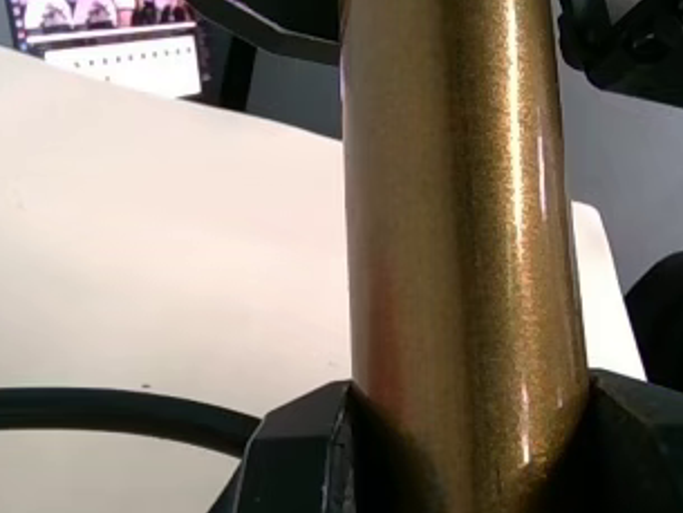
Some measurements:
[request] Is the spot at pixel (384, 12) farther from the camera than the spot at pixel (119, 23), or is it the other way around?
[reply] The spot at pixel (119, 23)
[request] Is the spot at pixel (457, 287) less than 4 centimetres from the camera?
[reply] No
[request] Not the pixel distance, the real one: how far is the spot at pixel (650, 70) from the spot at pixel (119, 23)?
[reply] About 100.9 centimetres
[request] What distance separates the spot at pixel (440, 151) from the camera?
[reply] About 9.2 centimetres
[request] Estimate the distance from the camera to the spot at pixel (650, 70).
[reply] About 15.6 centimetres
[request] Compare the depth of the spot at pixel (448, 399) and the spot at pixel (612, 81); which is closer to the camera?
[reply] The spot at pixel (448, 399)
